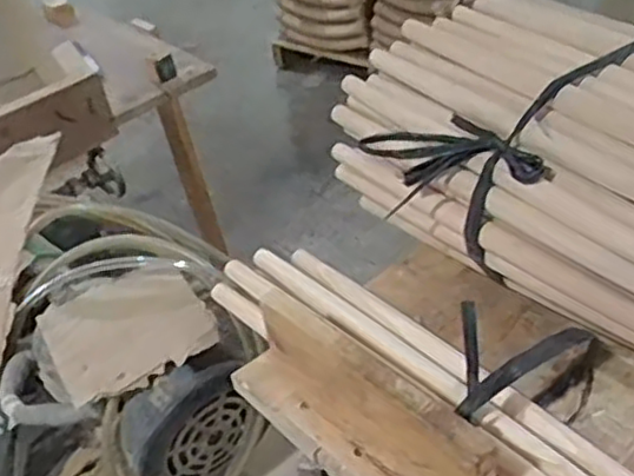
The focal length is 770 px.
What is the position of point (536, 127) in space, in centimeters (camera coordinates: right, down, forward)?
(19.1, -9.6, 65.6)

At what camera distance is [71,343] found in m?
0.846

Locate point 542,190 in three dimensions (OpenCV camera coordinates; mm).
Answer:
(190, -40, 631)

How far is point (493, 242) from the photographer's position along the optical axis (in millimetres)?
679

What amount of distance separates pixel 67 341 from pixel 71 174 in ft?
2.361

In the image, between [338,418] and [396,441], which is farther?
[338,418]

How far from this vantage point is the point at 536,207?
63.5 centimetres

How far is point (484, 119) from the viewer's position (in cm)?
69.6

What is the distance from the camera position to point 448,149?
0.670 meters

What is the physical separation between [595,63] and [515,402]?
12.56 inches

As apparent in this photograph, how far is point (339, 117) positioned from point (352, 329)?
25.4 cm

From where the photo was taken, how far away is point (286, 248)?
2444 mm

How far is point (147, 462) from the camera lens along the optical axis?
79.7 centimetres

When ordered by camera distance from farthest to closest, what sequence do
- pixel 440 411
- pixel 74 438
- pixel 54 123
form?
pixel 54 123 > pixel 74 438 > pixel 440 411

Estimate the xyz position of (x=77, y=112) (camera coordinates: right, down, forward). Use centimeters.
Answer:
(-41.6, -21.8, 142.0)

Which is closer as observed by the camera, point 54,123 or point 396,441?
point 396,441

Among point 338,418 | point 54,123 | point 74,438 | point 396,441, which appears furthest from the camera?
point 54,123

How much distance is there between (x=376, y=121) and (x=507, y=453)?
14.66 inches

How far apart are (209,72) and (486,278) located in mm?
993

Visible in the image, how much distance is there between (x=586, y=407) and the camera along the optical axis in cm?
62.6

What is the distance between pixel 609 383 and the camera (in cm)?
64.2

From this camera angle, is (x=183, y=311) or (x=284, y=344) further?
(x=183, y=311)

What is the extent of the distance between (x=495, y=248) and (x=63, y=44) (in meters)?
1.375
